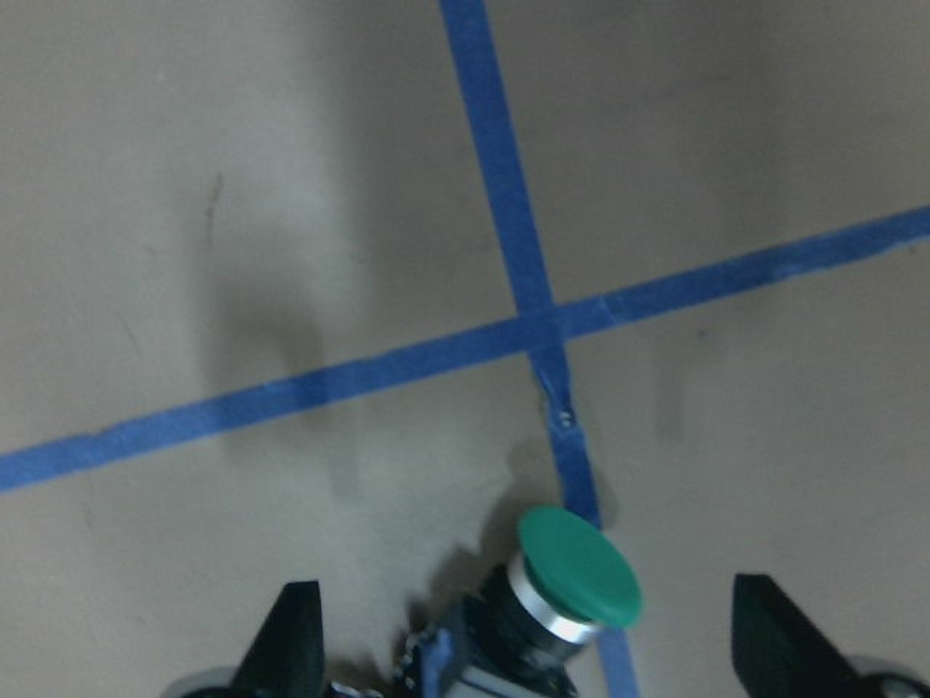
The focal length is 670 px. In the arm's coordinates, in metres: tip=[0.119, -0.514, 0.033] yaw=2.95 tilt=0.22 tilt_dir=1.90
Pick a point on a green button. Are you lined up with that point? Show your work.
Green button: pixel (579, 573)
Where the gripper would land: (497, 508)
Offset right in the image ≈ 0.017 m
Offset up in the image ≈ -0.005 m
Image right, in the arm's axes = (cos(yaw), sin(yaw)) = (cos(2.95), sin(2.95)) = (-0.982, 0.190)
Image up, in the arm's axes = (-sin(yaw), cos(yaw)) = (-0.190, -0.982)
Move = offset right × image right + offset up × image up = 0.017 × (-0.982, 0.190) + (-0.005) × (-0.190, -0.982) = (-0.016, 0.008) m
Goal = tip + move = (0.119, -0.514) + (-0.016, 0.008) = (0.103, -0.506) m
Distance to move = √((-0.016)² + 0.008²) = 0.018 m
Lined up (within 0.02 m)? 0.018 < 0.02, so yes
